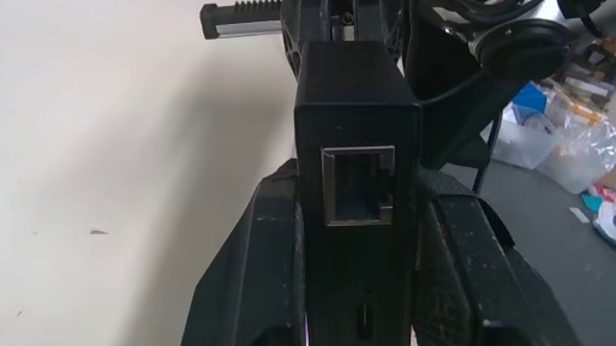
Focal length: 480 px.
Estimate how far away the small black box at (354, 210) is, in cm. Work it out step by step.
Actual size ≈ 1.8 cm
Endpoints: (303, 210), (414, 210)
Size in the image = 414 - 303 = 111 px
Depth = focal length * actual size / size in the image = 480 * 1.8 / 111 = 7.8 cm
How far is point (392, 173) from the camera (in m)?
0.077
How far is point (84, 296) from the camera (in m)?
0.167
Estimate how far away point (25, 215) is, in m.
0.185
